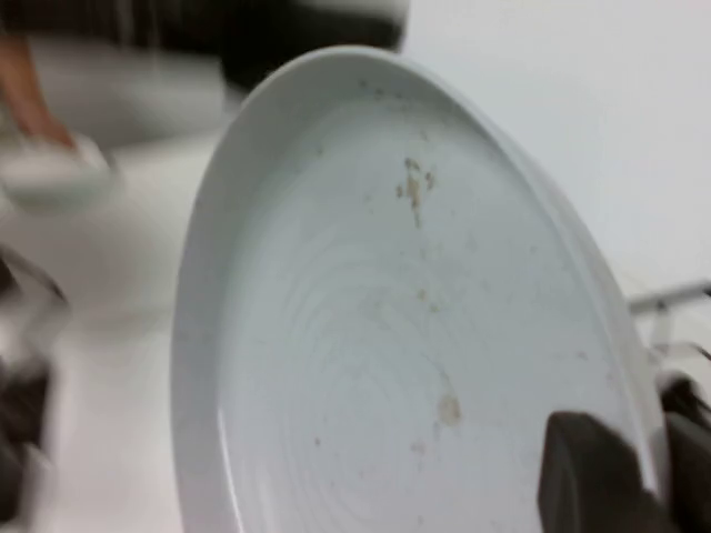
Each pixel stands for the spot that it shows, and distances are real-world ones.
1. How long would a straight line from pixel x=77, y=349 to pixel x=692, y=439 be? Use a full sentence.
The 3D distance between pixel x=77, y=349 and pixel x=692, y=439 comes to 65.5cm.
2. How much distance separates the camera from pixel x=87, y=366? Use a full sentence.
Pixel x=87, y=366 lies at roughly 64.6cm from the camera.
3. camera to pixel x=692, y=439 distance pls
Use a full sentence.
The camera sees pixel x=692, y=439 at a depth of 10.3cm.
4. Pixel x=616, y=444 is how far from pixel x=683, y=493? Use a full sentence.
The estimated distance from pixel x=616, y=444 to pixel x=683, y=493 is 1.3cm.
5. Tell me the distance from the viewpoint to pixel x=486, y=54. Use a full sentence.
Pixel x=486, y=54 is at a depth of 84.3cm.
